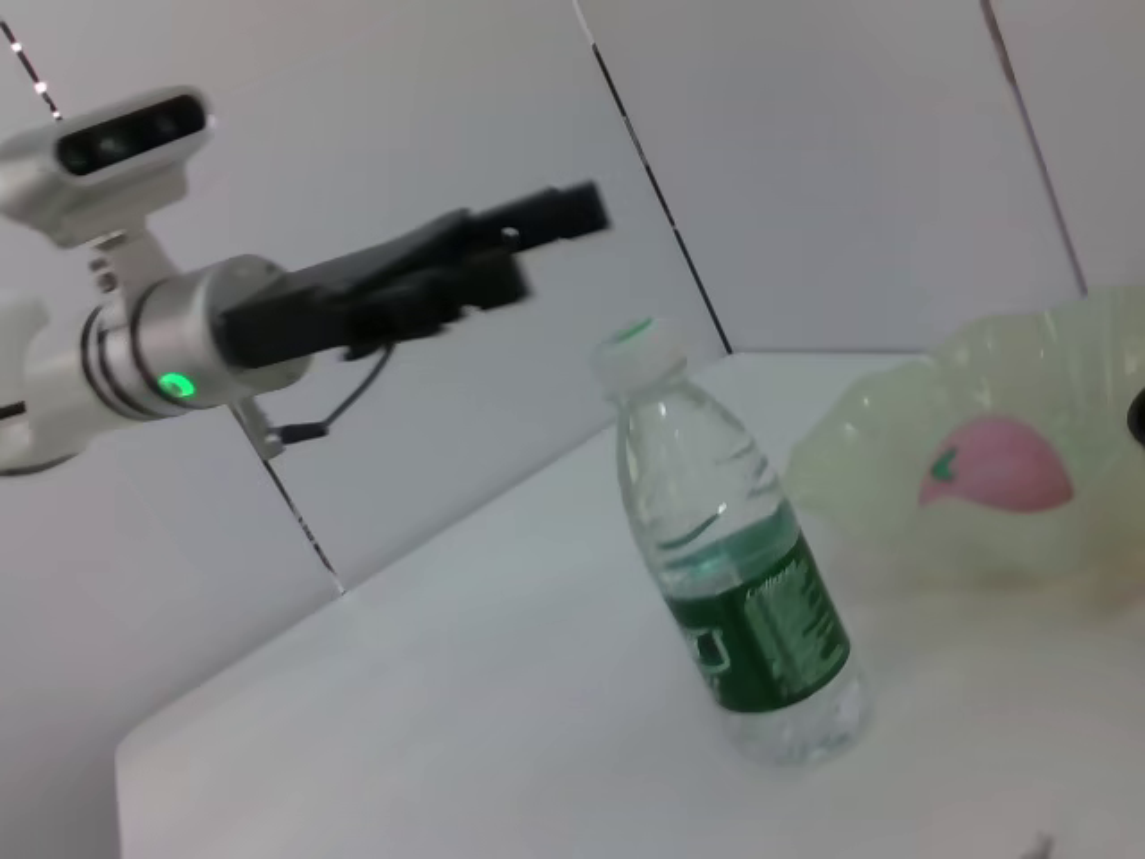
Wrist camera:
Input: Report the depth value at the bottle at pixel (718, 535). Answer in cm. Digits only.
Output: 40.0
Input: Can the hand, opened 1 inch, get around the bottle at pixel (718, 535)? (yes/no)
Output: No.
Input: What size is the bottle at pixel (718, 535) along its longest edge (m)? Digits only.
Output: 0.180
